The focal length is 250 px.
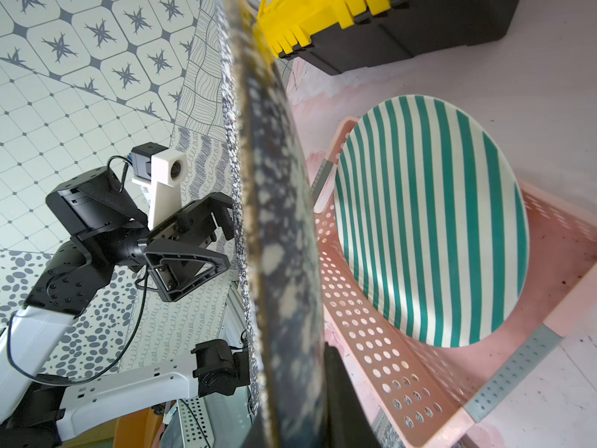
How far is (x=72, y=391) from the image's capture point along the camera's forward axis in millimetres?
423

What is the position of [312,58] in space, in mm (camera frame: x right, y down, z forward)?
(26, -291, 467)

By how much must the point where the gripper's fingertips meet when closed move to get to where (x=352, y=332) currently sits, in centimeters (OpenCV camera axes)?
(6.3, 7.3, 20.7)

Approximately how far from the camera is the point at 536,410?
207mm

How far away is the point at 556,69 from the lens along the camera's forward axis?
0.740 feet

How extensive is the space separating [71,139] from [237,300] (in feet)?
1.775

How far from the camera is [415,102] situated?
0.231 meters

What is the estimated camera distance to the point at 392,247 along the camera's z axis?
0.302 metres

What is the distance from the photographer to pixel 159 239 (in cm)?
26.7

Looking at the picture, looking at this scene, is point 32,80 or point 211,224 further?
point 32,80

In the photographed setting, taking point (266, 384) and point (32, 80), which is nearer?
point (266, 384)

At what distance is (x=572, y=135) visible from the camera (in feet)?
0.691

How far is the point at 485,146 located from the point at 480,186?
0.029 meters

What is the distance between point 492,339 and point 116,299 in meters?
0.806

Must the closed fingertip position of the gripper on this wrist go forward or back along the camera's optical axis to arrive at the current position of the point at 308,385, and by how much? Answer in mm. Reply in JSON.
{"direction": "back", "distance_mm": 38}

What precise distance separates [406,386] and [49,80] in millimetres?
798

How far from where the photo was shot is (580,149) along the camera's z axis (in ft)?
0.673

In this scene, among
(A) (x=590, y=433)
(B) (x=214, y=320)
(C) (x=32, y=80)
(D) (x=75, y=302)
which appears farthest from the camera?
(B) (x=214, y=320)

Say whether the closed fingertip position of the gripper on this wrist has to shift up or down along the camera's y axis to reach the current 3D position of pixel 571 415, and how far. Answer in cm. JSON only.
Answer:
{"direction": "down", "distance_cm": 9.0}

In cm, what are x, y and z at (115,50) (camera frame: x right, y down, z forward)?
(-40.3, -35.7, 55.7)

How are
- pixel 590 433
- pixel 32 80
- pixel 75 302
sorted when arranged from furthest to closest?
pixel 32 80
pixel 75 302
pixel 590 433

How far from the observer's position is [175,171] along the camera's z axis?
287 mm

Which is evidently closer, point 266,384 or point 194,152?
point 266,384

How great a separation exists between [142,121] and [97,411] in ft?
1.809

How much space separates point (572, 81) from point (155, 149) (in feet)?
1.333

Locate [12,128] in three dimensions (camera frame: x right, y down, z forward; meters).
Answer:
(-0.569, -0.177, 0.512)

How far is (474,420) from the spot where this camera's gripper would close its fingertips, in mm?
164
